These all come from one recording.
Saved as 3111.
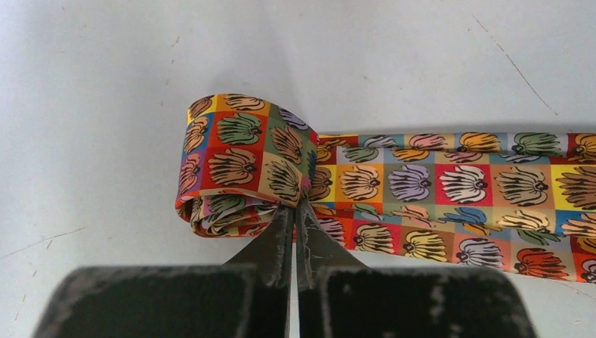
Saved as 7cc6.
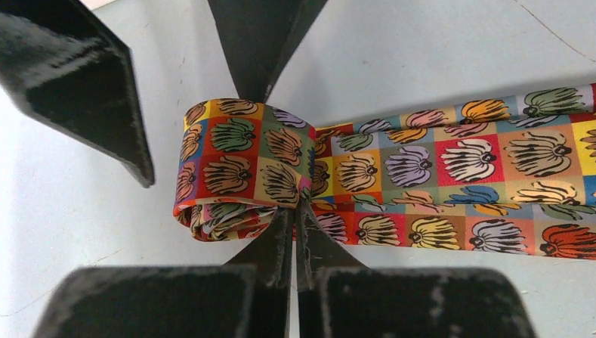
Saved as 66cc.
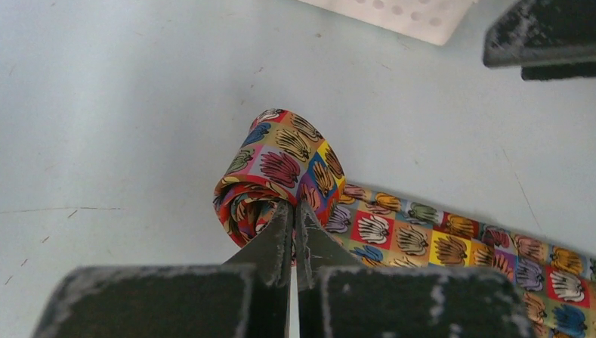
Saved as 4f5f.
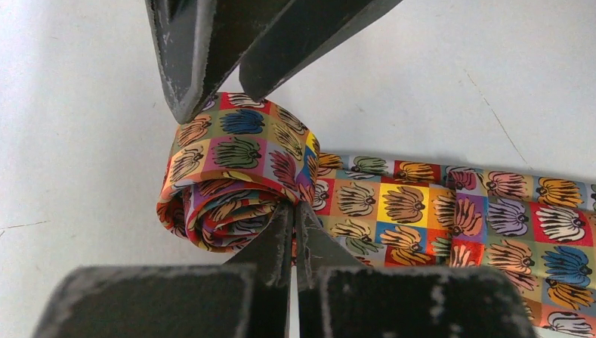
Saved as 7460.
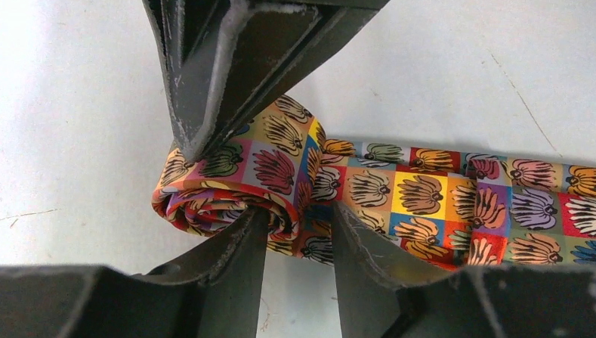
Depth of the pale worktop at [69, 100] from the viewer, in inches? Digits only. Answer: 8.4
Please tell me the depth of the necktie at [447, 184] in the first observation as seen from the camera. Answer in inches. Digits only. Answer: 5.3
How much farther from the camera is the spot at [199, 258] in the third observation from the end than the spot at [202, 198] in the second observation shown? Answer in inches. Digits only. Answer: 2.6
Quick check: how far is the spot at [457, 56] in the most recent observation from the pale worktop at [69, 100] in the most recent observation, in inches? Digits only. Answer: 9.5
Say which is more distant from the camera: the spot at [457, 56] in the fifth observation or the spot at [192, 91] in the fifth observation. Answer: spot at [457, 56] in the fifth observation
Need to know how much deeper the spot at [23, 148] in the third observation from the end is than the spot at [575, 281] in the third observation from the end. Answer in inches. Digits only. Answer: 1.2
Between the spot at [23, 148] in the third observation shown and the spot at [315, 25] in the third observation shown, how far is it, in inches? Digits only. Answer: 8.9
